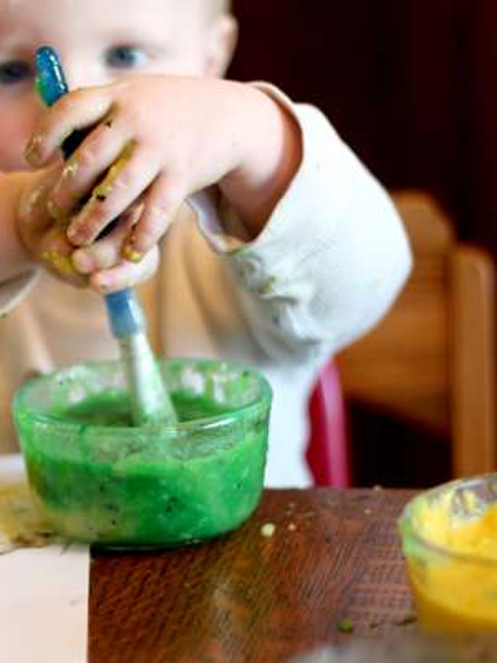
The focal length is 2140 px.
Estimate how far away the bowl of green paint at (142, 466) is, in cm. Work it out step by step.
Endpoints: (19, 449), (268, 449)
Real span ≈ 9.2 cm
Span in pixels = 268 - 19 = 249 px
Distance from the camera = focal length × real span / span in pixels = 2140 × 9.2 / 249 = 79.1 cm
